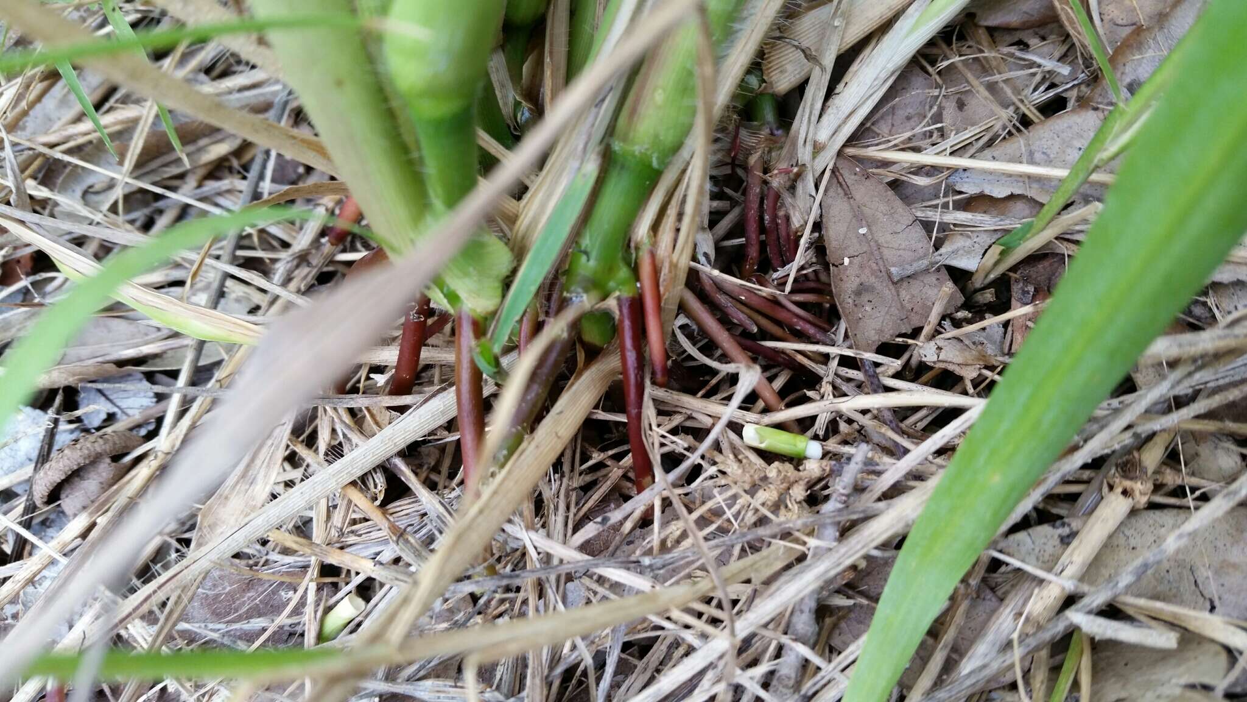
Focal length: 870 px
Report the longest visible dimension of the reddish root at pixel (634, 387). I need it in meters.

0.049 meters, roughly.

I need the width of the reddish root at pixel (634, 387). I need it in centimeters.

Maybe 0.5 centimeters.

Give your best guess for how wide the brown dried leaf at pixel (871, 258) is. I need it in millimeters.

29 millimeters or so.

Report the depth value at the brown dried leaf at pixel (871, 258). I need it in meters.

About 0.249 meters from the camera.

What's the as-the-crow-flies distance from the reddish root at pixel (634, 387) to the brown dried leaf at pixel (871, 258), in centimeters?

Roughly 8.3 centimeters.

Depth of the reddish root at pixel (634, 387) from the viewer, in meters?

I'd say 0.220 meters.

